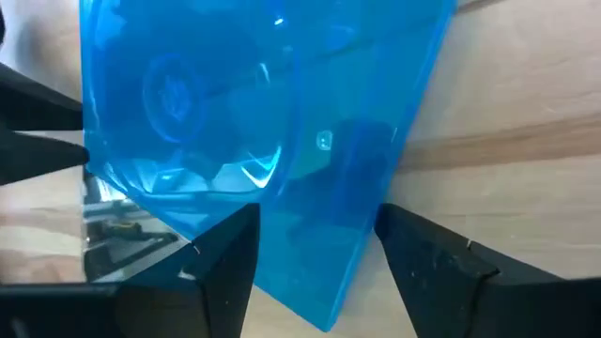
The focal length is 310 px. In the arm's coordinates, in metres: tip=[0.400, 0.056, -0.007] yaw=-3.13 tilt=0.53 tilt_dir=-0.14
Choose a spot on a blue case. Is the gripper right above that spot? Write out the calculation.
Blue case: at (254, 94)
Going straight down, the gripper lands at: (334, 216)
Offset right in the image: about -0.035 m
Offset up in the image: about 0.042 m
Image right, in the arm's axes = (cos(yaw), sin(yaw)) = (cos(-3.13), sin(-3.13)) = (-1.000, -0.012)
Image up, in the arm's axes = (-sin(yaw), cos(yaw)) = (0.012, -1.000)
Move = offset right * image right + offset up * image up = -0.035 * (-1.000, -0.012) + 0.042 * (0.012, -1.000) = (0.036, -0.042) m
Target = tip + move = (0.400, 0.056) + (0.036, -0.042) = (0.436, 0.014) m
Length of the move = sqrt(0.036^2 + (-0.042)^2) = 0.055 m
Lined up (within 0.02 m)? 0.055 >= 0.02, so no
